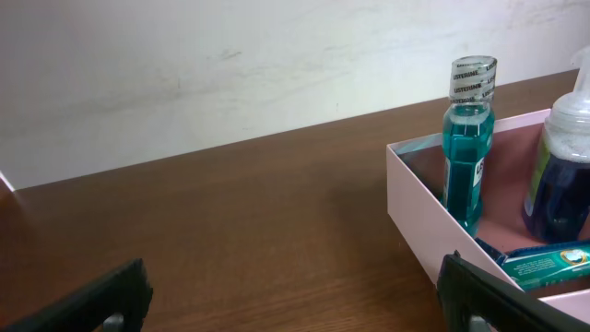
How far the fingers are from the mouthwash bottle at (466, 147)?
About 8.2 inches
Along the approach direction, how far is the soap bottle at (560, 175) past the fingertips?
About 5.8 inches
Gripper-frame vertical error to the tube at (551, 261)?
4.0 inches down
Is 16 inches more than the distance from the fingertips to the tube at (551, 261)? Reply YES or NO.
YES
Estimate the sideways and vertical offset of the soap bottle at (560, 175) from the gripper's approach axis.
8.7 inches to the right, then 1.7 inches down
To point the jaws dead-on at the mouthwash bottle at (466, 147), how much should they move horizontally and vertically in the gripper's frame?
5.5 inches to the right, then 0.8 inches down
